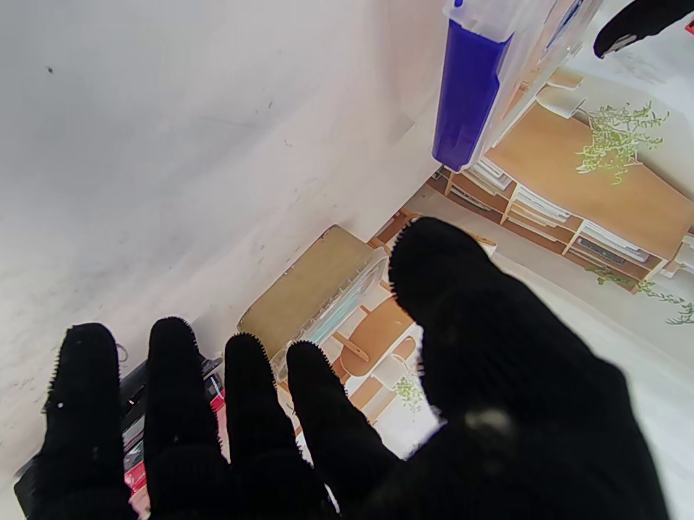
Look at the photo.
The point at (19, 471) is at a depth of 8.3 inches.
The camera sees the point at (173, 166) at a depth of 6.3 inches.
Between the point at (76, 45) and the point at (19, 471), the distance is 9.7 inches.
